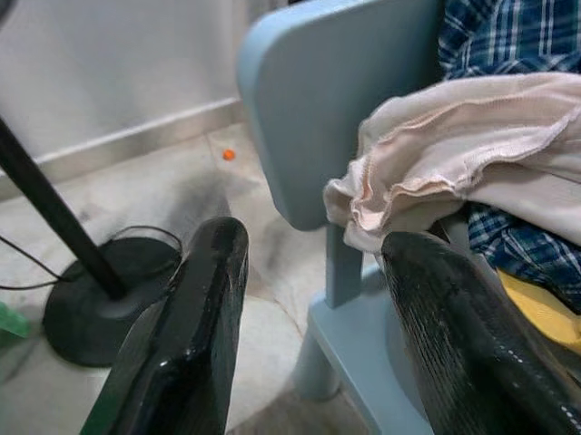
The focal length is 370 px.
**What's the depth to the point at [466, 121]?
Options: 0.091 m | 0.187 m | 0.803 m | 0.388 m**
0.187 m

**At what distance from the camera does the cream cloth at pixel [436, 136] appear?
Options: 0.116 m | 0.198 m**
0.198 m

**Compare the depth of the point at [184, 156] and the point at [375, 304]; which is closer to the camera?
Options: the point at [184, 156] | the point at [375, 304]**
the point at [375, 304]

**Which is nearer to us in this shot, the point at [299, 75] or the point at [415, 197]?
Options: the point at [415, 197] | the point at [299, 75]**
the point at [415, 197]

**Estimate how far from the lens the point at [90, 372] is.
Options: 1.680 m | 2.460 m | 1.147 m | 0.783 m**
0.783 m

**Work out how far the point at [348, 241] is from the camera's viewpoint.
Options: 0.447 m | 1.829 m | 0.904 m | 0.221 m**
0.221 m

**Next, the distance between the point at [90, 372] and the cream cloth at pixel [436, 136].
Options: 1.704 m | 0.865 m | 0.439 m | 0.223 m**
0.865 m

**I'm wondering how far the point at [415, 197] is from the point at [299, 75].
Options: 0.121 m | 0.058 m**
0.121 m

